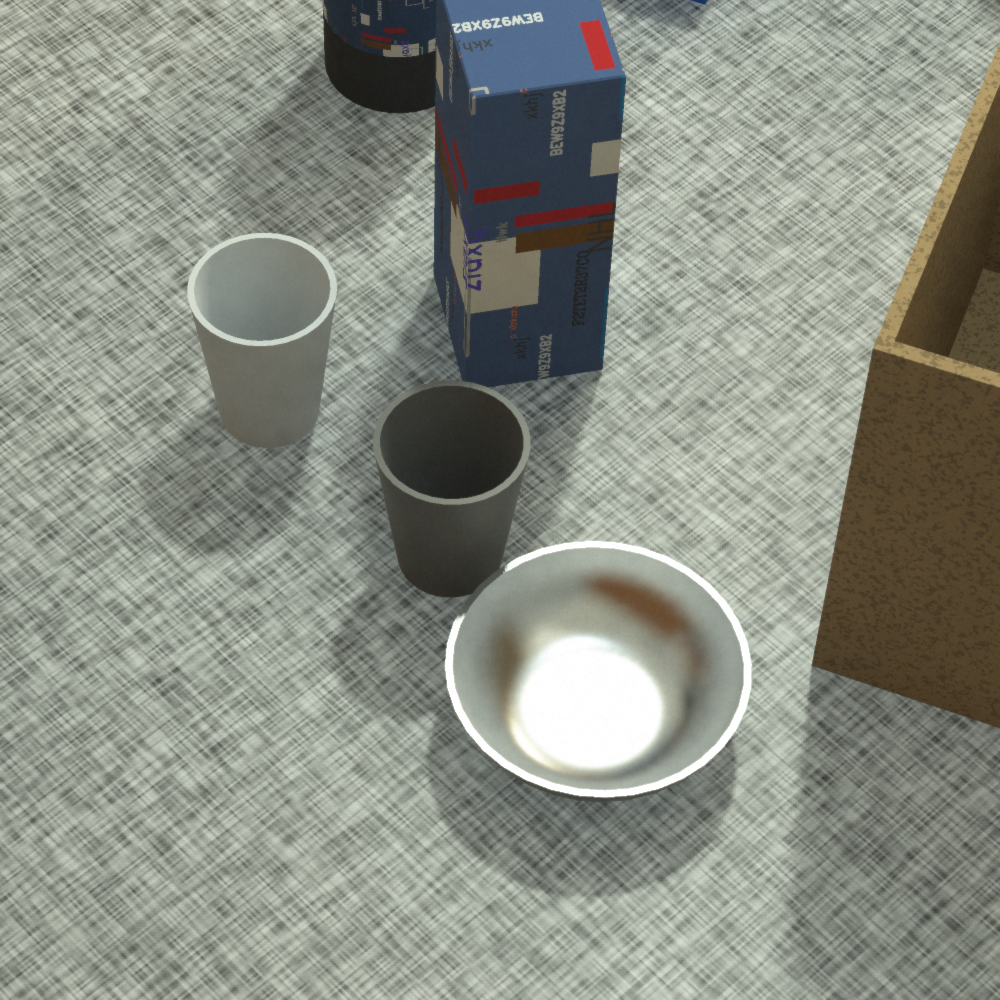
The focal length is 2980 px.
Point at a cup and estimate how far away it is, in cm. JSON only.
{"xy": [450, 462], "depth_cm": 134.2}
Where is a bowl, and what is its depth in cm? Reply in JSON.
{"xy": [598, 671], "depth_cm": 131.5}
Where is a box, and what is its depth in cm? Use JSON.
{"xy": [525, 184], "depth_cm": 130.6}
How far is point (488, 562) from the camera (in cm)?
132.6
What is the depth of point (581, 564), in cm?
131.9
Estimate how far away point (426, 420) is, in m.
1.320
